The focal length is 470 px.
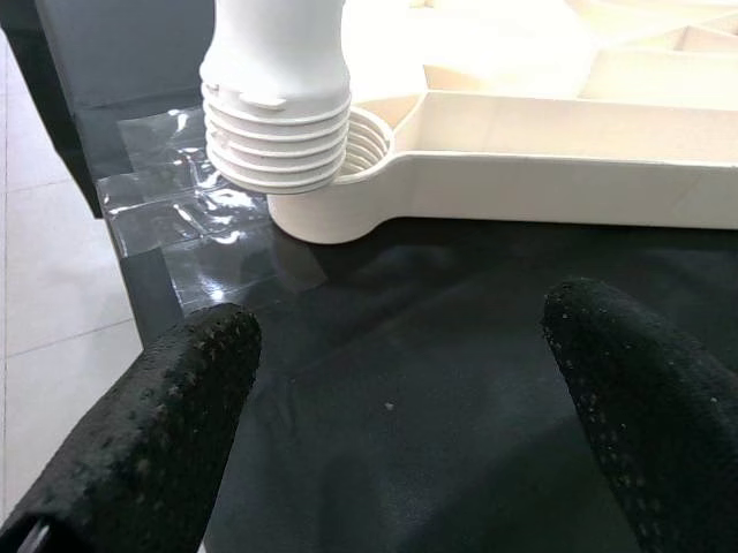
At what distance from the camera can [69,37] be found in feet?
0.916

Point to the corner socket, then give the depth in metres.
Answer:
[366, 143], 0.192 metres

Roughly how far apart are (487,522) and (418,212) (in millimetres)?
124

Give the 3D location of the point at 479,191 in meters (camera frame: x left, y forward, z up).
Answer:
(-0.044, 0.201, 0.035)

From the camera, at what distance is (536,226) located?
8.56 inches

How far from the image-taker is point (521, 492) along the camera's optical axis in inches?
5.67

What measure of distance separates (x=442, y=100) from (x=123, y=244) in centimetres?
15.1

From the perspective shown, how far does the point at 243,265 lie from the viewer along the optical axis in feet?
0.599

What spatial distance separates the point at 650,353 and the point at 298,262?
0.456 ft

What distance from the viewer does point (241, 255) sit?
186mm

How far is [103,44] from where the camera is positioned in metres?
0.278

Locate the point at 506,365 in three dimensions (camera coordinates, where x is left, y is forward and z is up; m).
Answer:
(-0.047, 0.169, -0.033)

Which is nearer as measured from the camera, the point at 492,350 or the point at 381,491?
the point at 381,491

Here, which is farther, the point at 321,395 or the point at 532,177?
the point at 532,177

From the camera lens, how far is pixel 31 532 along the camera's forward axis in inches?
1.93

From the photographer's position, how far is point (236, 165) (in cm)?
15.4

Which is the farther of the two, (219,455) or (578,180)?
(578,180)

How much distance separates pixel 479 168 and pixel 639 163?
6.7 cm
